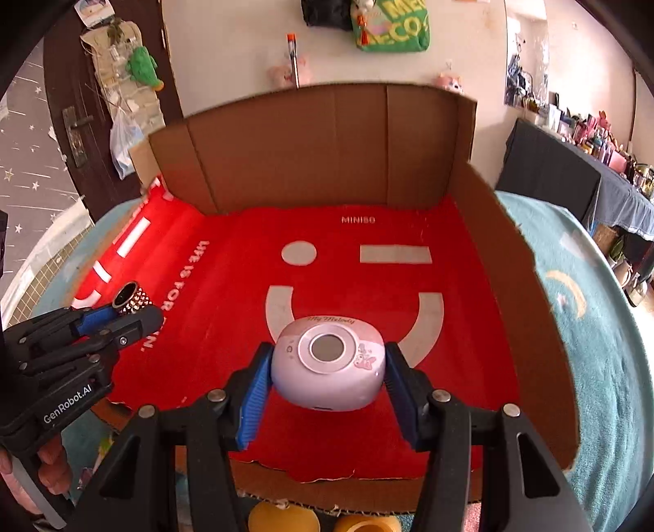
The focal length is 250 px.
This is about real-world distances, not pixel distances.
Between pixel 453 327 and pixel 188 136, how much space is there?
322 millimetres

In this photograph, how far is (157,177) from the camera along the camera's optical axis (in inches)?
9.67

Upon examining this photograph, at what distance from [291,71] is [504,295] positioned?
46.98 inches

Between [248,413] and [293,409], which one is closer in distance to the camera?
[248,413]

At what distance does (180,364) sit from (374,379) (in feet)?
0.48

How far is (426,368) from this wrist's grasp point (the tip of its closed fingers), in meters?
0.07

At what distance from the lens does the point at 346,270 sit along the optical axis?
0.21m

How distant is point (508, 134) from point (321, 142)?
1.40 meters

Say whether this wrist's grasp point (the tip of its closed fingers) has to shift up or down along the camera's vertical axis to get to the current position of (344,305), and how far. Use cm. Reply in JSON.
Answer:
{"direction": "up", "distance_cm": 2.0}

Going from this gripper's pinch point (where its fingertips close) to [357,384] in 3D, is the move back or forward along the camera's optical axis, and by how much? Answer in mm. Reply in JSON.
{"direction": "back", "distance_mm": 34}

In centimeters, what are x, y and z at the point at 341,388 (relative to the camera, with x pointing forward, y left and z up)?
(9.5, -0.5, -4.2)

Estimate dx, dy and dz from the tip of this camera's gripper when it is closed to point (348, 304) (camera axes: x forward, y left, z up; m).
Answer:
(0.059, -0.015, 0.021)

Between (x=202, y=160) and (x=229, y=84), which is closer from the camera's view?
(x=202, y=160)

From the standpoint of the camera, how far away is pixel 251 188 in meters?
0.27

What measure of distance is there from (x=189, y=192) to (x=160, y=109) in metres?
1.11

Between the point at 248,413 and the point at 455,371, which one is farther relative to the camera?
the point at 455,371

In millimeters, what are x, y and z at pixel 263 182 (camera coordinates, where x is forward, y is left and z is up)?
(260, 73, 114)

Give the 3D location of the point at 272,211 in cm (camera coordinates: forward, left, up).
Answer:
(27.8, 6.4, 8.5)

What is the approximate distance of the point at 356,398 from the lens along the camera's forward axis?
3.75 inches

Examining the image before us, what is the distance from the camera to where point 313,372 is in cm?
9.7

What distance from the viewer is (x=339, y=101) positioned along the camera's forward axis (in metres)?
0.18

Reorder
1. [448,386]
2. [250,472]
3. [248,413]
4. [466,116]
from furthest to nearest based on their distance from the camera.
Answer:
[466,116] > [448,386] > [250,472] > [248,413]

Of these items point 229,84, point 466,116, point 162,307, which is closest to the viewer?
point 466,116

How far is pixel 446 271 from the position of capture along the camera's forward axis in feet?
0.65

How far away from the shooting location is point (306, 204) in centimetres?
27.6

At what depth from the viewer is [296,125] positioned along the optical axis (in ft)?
0.68

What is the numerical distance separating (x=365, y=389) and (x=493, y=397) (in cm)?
9.0
